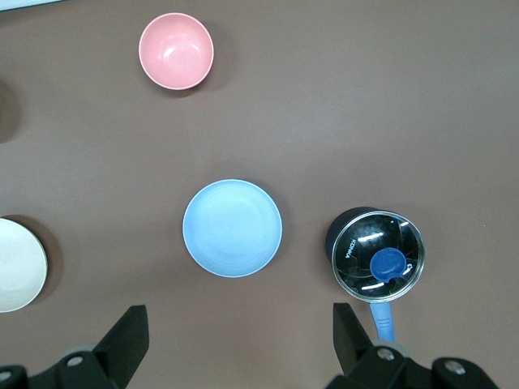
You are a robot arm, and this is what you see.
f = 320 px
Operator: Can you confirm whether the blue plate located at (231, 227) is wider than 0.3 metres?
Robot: no
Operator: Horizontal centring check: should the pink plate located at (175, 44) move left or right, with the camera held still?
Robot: right
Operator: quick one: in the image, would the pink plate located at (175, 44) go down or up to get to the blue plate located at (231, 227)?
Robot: down
